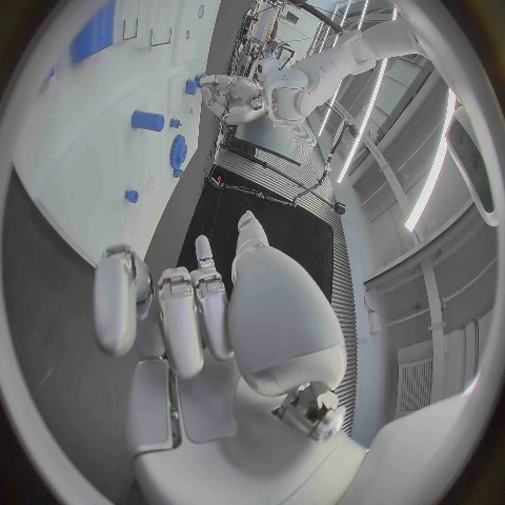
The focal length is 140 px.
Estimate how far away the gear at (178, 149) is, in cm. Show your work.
True size ≈ 7.7 cm
Edges: (178, 135), (178, 177)
Size in the image = 177 − 135 = 42 px
Distance = focal length × true size ÷ size in the image = 140 × 7.7 ÷ 42 = 25.7 cm
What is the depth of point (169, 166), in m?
0.258
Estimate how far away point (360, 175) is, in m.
2.485
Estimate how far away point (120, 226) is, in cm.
14.3
